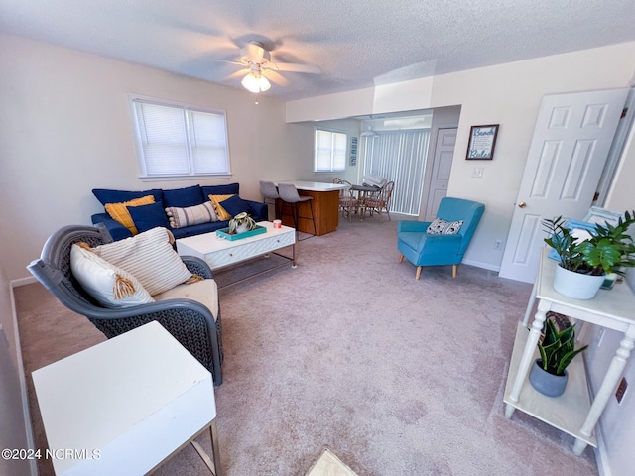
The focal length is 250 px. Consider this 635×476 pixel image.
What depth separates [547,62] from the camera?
2.53 meters

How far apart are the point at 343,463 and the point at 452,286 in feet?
7.43

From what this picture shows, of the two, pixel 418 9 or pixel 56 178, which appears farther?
pixel 56 178

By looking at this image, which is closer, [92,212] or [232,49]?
[232,49]

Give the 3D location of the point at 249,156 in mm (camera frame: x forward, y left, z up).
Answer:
(4539, 1225, 1476)

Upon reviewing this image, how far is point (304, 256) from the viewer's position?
3555 millimetres

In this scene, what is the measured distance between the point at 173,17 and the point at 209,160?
7.10ft

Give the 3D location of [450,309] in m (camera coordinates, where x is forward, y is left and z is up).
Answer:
(2.33, -1.23, -0.67)

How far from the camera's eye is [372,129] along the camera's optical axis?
670 cm

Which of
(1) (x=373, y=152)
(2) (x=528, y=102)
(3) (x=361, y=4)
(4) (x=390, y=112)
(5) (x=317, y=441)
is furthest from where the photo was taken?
(1) (x=373, y=152)

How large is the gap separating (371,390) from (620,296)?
4.20 ft

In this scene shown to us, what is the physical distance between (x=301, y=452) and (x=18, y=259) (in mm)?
3551

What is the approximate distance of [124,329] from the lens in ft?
4.21

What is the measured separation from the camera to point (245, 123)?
14.3 feet

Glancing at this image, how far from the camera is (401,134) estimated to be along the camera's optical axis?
6.36m

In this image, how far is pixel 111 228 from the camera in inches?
103

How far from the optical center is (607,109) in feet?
7.36

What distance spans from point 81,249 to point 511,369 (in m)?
2.43

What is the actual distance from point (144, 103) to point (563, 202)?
4987 mm

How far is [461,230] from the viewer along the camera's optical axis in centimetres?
283

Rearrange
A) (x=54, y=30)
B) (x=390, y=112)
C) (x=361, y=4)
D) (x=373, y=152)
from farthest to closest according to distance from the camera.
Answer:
(x=373, y=152) > (x=390, y=112) > (x=54, y=30) > (x=361, y=4)

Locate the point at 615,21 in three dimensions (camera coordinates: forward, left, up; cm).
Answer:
(188, -222, 162)

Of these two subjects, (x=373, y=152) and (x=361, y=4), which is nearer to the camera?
(x=361, y=4)
